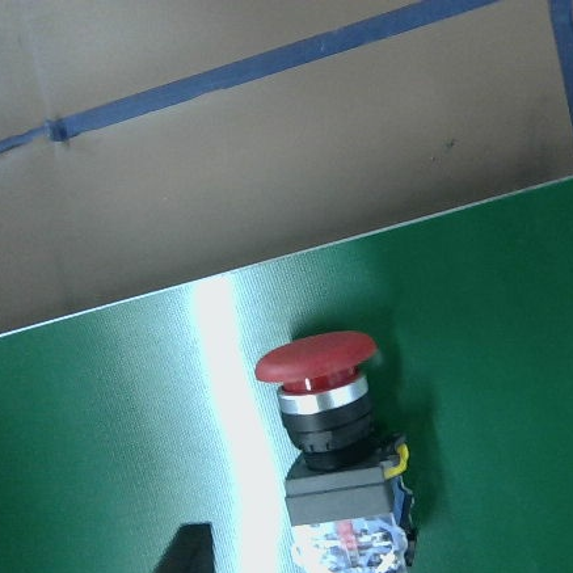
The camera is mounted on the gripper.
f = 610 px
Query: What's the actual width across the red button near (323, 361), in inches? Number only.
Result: 0.7
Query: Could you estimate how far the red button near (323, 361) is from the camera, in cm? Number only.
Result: 18.7
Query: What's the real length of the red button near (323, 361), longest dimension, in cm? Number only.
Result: 3.9
